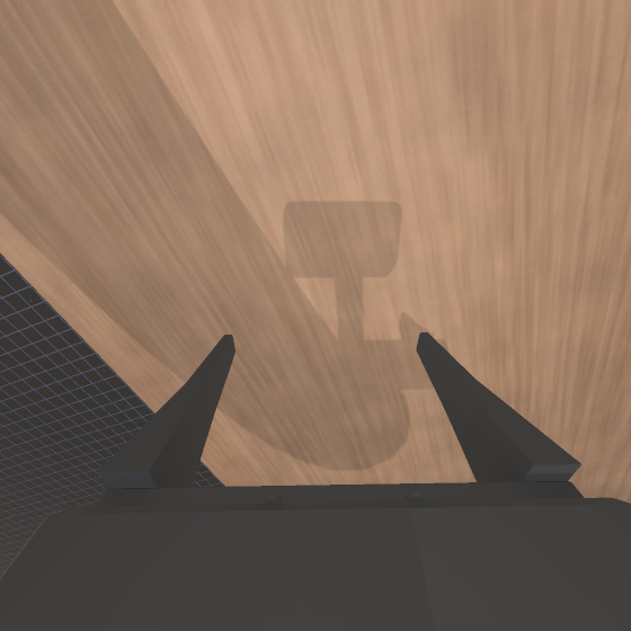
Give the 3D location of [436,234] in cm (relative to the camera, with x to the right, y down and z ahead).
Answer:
(7.3, -4.9, 16.0)

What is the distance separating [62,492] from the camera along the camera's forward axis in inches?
53.96

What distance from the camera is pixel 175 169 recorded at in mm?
138

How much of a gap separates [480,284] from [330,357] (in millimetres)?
115

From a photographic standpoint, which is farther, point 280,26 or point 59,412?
point 59,412

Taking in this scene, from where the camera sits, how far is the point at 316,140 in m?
0.135

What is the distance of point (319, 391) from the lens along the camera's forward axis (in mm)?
219

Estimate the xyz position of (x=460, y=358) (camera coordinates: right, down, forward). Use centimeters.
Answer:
(11.3, 3.4, 20.7)

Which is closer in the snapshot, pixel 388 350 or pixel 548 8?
pixel 548 8

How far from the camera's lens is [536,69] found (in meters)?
0.124

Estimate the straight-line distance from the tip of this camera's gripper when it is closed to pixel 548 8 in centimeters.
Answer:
17.6

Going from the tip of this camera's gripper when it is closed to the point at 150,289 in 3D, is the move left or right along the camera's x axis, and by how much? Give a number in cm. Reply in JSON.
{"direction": "left", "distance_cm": 11.2}

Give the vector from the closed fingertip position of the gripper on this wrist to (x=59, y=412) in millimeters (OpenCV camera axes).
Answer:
(-1068, 390, 960)

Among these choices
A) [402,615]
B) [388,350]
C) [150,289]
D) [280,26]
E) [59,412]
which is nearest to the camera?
[402,615]

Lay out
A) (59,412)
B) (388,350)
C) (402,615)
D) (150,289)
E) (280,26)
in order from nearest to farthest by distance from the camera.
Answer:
1. (402,615)
2. (280,26)
3. (150,289)
4. (388,350)
5. (59,412)

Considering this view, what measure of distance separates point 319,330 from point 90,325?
0.514 feet

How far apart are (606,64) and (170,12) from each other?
198mm

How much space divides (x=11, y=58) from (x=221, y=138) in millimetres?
91

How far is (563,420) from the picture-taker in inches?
9.77

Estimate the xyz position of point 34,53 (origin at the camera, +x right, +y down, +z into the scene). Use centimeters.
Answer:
(-12.3, -11.4, 11.5)

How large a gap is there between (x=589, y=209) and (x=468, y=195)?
7.6 centimetres

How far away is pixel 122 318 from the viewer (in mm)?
179

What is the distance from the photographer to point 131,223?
0.150m

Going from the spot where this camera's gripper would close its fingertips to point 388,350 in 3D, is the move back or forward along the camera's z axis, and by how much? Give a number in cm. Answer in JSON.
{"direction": "forward", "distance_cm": 6.4}

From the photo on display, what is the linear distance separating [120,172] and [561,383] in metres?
0.349

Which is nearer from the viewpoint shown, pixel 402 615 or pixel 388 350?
pixel 402 615

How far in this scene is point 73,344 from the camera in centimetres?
93.8
